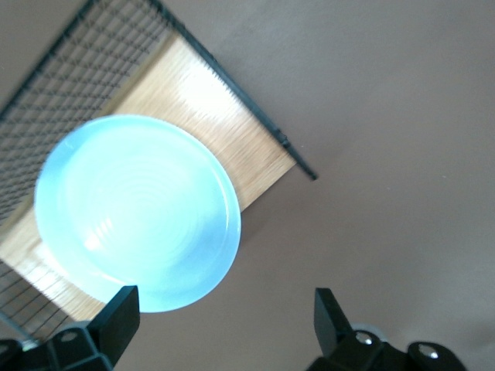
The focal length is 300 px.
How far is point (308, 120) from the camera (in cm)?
40.7
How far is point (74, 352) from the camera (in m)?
0.098
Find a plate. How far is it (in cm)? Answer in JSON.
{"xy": [136, 205], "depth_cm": 27.5}
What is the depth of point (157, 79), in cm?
24.9
